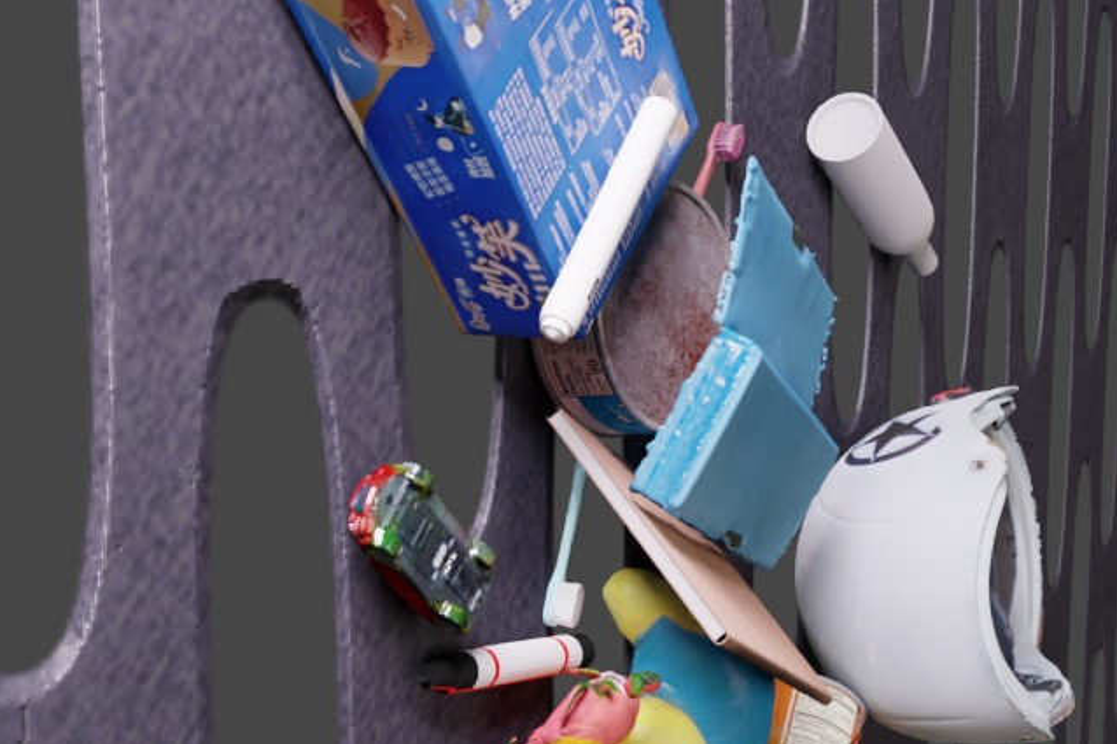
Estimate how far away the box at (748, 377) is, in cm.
83.7
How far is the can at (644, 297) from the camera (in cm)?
82.1
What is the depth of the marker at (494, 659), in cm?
77.5
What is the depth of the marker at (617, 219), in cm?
69.5
